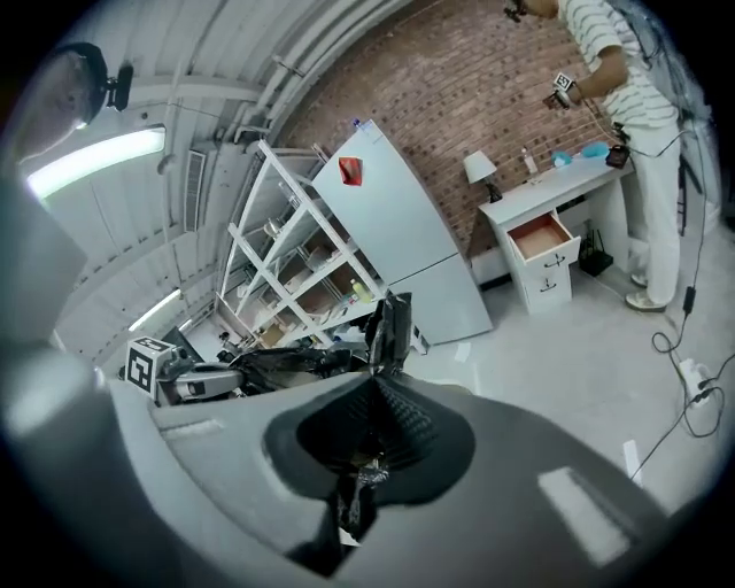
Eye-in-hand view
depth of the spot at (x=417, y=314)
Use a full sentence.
The spot at (x=417, y=314) is at a depth of 125.9 cm.
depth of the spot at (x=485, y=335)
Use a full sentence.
The spot at (x=485, y=335) is at a depth of 115.3 cm.
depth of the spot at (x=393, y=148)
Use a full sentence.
The spot at (x=393, y=148) is at a depth of 73.7 cm.
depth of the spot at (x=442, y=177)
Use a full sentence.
The spot at (x=442, y=177) is at a depth of 121.2 cm.
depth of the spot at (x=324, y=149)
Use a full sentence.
The spot at (x=324, y=149) is at a depth of 137.9 cm.
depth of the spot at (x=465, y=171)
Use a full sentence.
The spot at (x=465, y=171) is at a depth of 112.3 cm.
